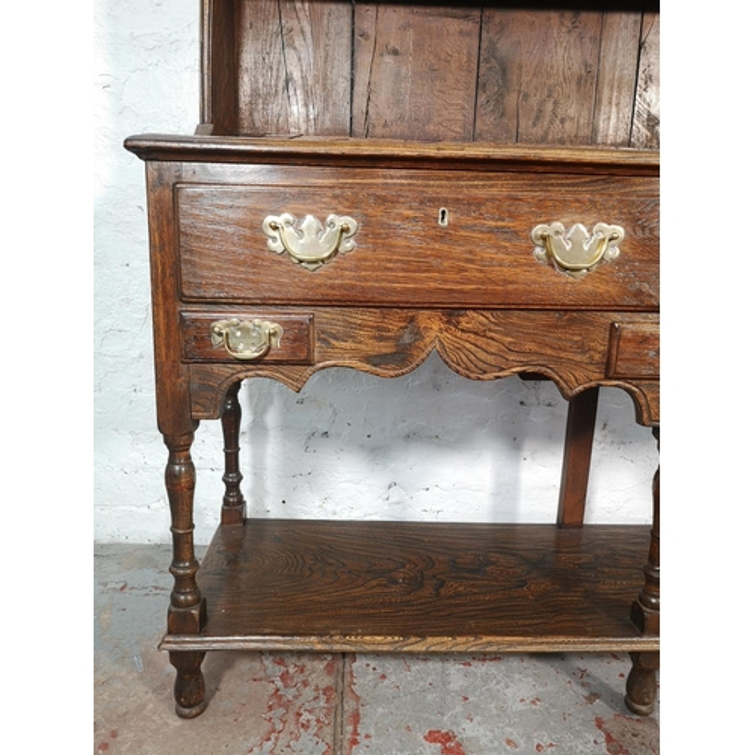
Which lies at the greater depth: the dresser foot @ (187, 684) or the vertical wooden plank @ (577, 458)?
Looks like the vertical wooden plank.
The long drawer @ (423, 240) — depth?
It's about 124.0 cm away.
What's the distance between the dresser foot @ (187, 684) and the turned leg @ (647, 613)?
~65.2 cm
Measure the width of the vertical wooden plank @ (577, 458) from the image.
It's about 5.0 cm across.
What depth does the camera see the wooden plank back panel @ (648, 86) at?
Approximately 160.7 cm.
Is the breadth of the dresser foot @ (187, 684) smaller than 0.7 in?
No.
